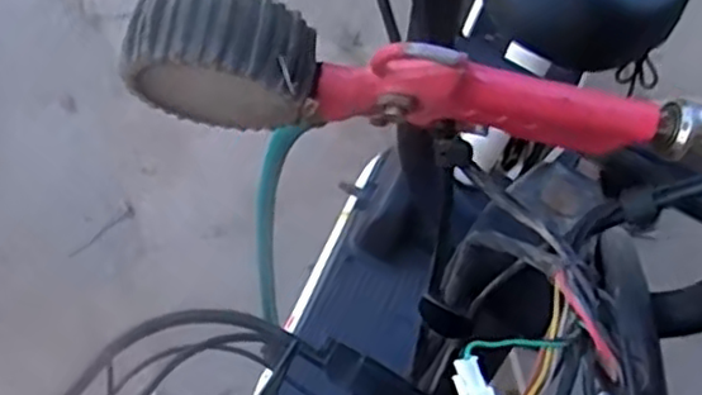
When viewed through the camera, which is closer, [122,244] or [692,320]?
[692,320]

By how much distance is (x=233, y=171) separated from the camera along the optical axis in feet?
4.791

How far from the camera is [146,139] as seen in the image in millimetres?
1519

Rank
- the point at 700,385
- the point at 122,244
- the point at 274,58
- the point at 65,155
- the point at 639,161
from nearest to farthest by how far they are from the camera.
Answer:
the point at 274,58 < the point at 639,161 < the point at 700,385 < the point at 122,244 < the point at 65,155

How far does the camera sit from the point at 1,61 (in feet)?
5.466

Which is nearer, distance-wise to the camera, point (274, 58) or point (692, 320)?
point (274, 58)

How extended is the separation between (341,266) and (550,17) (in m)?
0.409

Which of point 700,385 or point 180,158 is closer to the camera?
point 700,385

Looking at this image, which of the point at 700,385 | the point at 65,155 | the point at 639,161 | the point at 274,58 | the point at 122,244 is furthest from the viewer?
the point at 65,155

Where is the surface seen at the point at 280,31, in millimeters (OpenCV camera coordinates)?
(-25, -60, 291)

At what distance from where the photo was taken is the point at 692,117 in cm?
29.8

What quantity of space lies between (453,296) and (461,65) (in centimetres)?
13.5

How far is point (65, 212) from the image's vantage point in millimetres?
1445

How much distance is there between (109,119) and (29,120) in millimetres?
162

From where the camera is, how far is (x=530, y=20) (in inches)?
29.22

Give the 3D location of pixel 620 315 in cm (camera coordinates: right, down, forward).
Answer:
(11.7, 5.2, 34.8)

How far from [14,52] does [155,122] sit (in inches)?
15.37

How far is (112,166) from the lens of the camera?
1.503 metres

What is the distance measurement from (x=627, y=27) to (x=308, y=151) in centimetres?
77.6

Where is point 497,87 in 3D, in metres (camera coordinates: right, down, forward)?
(0.054, -0.040, 0.295)

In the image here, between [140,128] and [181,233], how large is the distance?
0.251 meters

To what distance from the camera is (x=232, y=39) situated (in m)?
0.282

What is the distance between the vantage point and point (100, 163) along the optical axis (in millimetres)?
1512
